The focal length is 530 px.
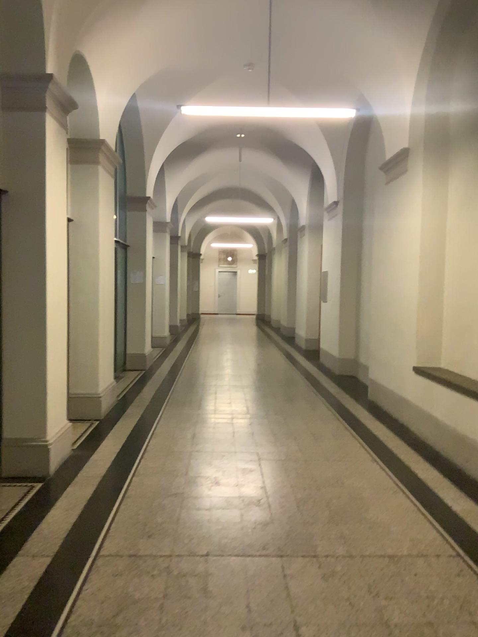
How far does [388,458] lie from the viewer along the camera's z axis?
4504mm

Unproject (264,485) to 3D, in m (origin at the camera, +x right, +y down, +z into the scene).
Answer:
(0.19, 1.27, 3.87)

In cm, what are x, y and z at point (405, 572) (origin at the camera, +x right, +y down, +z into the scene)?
(87, 136, 275)

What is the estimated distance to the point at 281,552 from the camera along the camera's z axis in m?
2.93

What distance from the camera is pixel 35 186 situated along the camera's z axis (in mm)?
4051

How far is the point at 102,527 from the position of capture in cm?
317

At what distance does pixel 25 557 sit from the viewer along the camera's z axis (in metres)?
2.81

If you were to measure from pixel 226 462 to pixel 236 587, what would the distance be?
1.73 metres

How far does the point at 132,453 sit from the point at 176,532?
1.50 meters

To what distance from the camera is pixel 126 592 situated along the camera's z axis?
99.5 inches

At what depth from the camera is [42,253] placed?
4094 mm

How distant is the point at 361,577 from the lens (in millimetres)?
2699

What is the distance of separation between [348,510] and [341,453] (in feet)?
3.77

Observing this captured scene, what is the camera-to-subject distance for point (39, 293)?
13.4 ft

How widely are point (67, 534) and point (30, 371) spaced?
58.4 inches

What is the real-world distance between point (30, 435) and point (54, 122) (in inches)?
96.8

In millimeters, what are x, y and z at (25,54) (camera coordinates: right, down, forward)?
(-1592, -1919, 3951)
